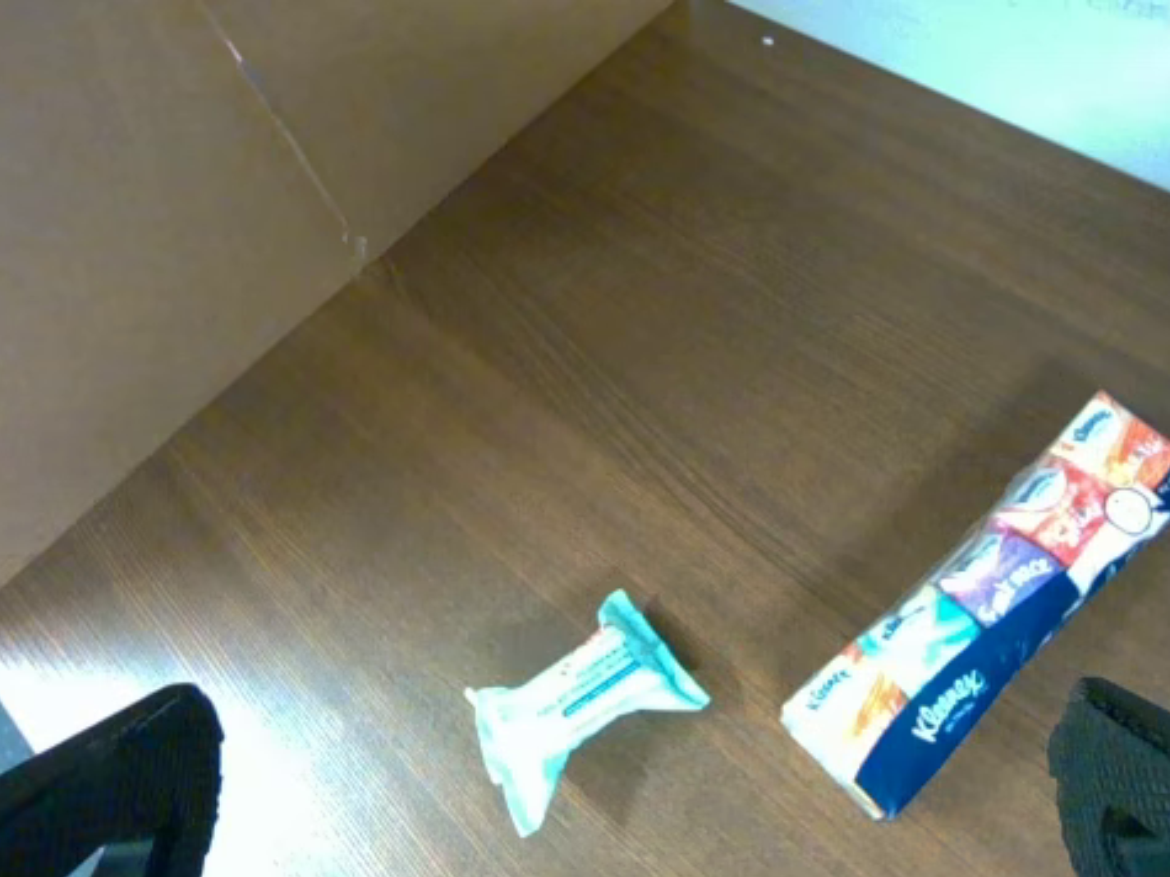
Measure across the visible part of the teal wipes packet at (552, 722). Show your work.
Actual span ≈ 11.8 cm
Edges: (487, 771), (664, 641)
Span in pixels = √((664 - 487)² + (771 - 641)²) = 220 px
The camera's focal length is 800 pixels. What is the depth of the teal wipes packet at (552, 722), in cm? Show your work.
Distance = focal length · actual span / span in pixels = 800 · 11.8 / 220 = 42.9 cm
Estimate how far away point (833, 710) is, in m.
0.41
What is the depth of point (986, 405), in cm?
53.6
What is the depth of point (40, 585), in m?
0.56
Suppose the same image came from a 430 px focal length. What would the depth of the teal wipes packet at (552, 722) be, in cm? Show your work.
Distance = focal length · actual span / span in pixels = 430 · 11.8 / 220 = 23.1 cm
